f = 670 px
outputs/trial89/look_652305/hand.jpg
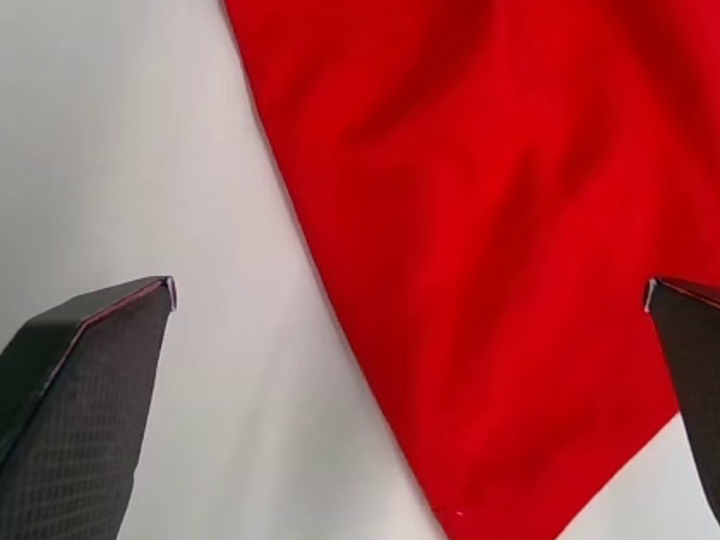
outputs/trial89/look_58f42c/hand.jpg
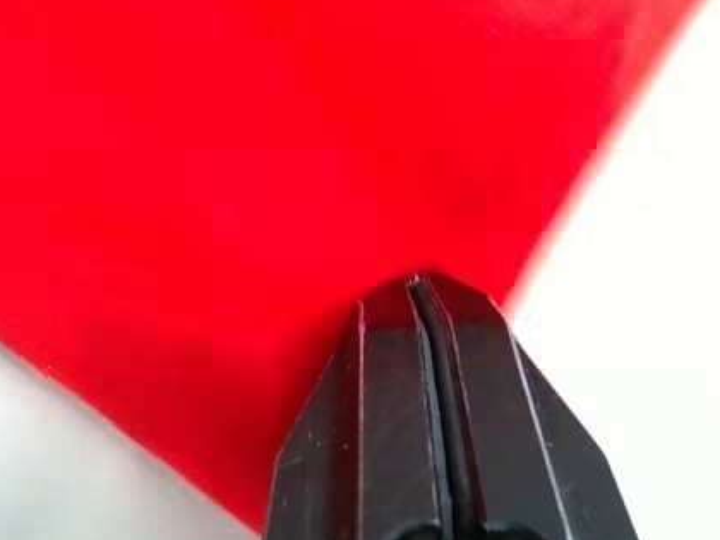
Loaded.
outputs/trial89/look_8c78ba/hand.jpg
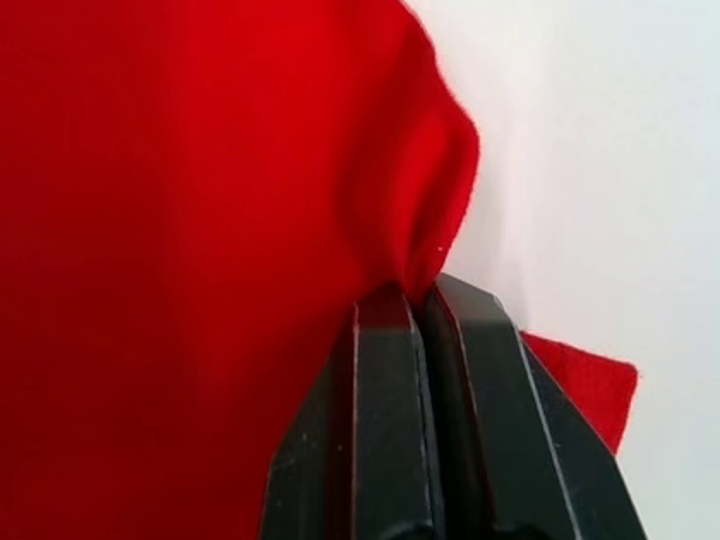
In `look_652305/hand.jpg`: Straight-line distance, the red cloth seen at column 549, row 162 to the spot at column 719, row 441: 12 cm.
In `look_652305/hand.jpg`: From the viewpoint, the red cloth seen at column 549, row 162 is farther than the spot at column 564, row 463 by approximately 3 cm.
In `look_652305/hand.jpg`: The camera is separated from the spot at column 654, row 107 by 21 cm.
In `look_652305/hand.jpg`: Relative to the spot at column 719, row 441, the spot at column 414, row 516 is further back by 7 cm.
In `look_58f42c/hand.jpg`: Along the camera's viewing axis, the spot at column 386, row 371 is 7 cm out.
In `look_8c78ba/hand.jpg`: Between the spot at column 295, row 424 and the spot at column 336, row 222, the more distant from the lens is the spot at column 336, row 222.
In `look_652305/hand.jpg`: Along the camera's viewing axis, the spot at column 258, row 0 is 17 cm out.
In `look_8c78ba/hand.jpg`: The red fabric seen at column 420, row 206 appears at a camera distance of 10 cm.
